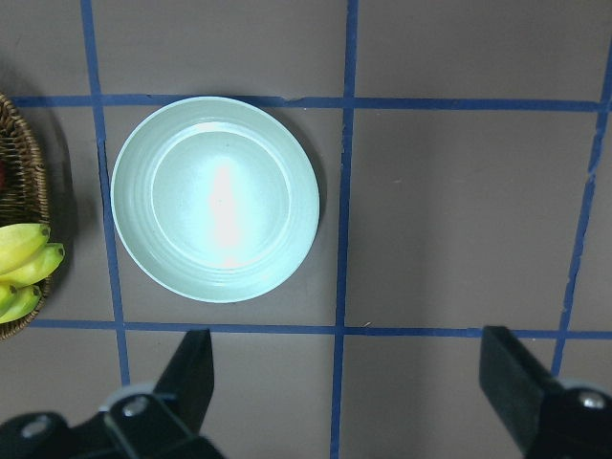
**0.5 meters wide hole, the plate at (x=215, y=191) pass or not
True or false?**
true

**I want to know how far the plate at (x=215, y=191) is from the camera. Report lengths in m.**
0.438 meters

